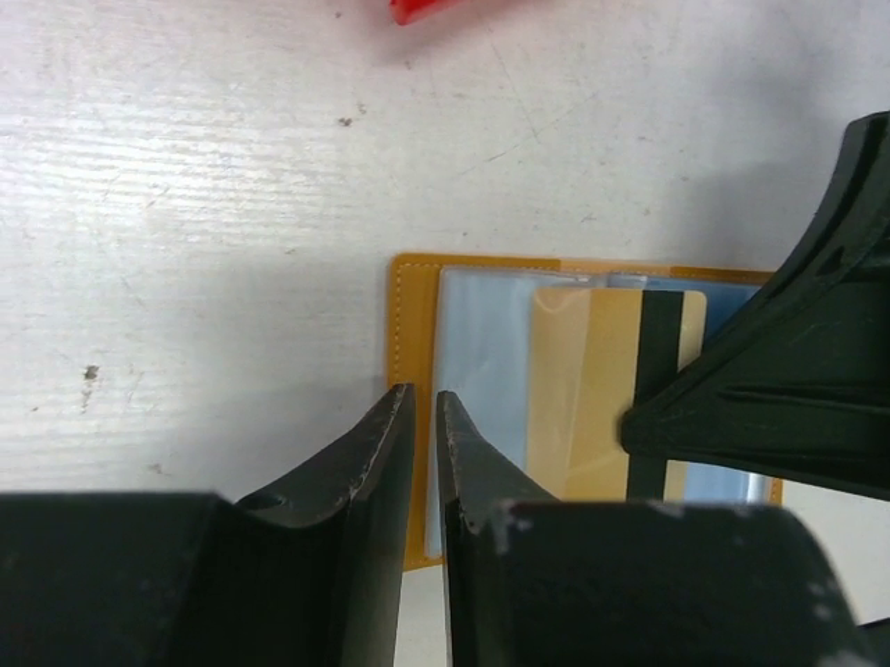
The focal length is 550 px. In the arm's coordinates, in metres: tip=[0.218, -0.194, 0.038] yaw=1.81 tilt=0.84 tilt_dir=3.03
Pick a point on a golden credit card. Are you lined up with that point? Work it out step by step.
Golden credit card: at (584, 375)
Spot straight below the gripper: (400, 386)
Gap right in the picture ~ 0.059 m
Gap up in the picture ~ 0.002 m
Picture right, in the arm's axes = (cos(yaw), sin(yaw)) = (cos(1.81), sin(1.81)) = (-0.237, 0.972)
Picture up, in the arm's axes = (-sin(yaw), cos(yaw)) = (-0.972, -0.237)
Move = gap right * picture right + gap up * picture up = 0.059 * (-0.237, 0.972) + 0.002 * (-0.972, -0.237) = (-0.016, 0.057) m
Goal = tip + move = (0.218, -0.194) + (-0.016, 0.057) = (0.202, -0.137) m
Distance to move = sqrt((-0.016)**2 + 0.057**2) = 0.059 m
Lined up (within 0.02 m)? 0.059 >= 0.02, so no
